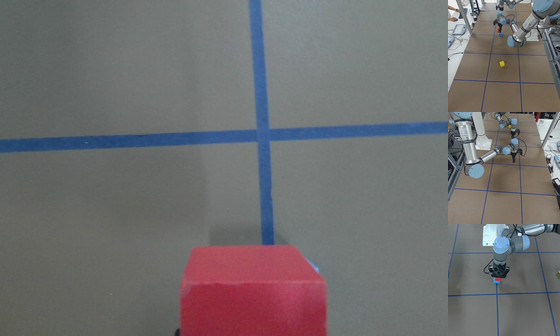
line length point (427, 295) to the red block at pixel (253, 290) = 0.193 metres.
range offset point (344, 71) behind the red block at pixel (253, 290) = 0.108 metres.
viewer distance to point (427, 295) = 0.261 metres.
direct distance point (334, 197)–point (344, 71) = 0.100 metres.
point (241, 72) distance to camera = 0.252 metres.
point (159, 185) z distance from camera = 0.247 metres.
distance camera to point (60, 246) = 0.242 metres.
